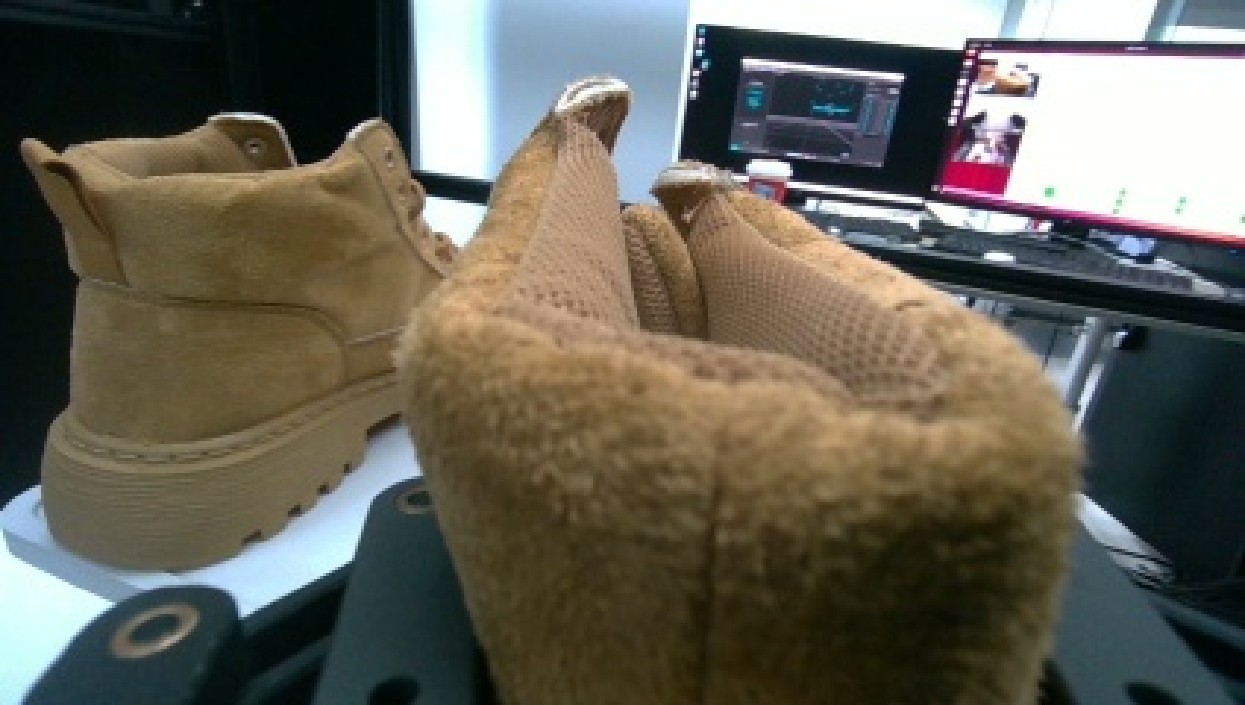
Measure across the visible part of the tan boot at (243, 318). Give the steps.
Real size ≈ 16.9 cm
Edge pixels: (231, 115), (256, 534)
Size in the image = sqrt((256 - 231)^2 + (534 - 115)^2) = 420 px
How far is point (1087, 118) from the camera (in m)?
1.293
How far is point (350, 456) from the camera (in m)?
0.284
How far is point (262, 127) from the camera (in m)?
0.271
